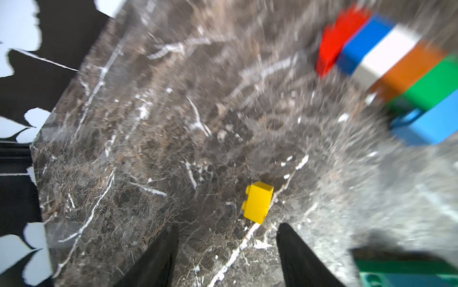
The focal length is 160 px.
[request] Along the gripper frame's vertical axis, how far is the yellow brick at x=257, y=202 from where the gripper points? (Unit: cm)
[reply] 3.7 down
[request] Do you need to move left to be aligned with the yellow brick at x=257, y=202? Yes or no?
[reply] No
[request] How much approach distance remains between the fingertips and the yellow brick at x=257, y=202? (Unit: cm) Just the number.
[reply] 5.4
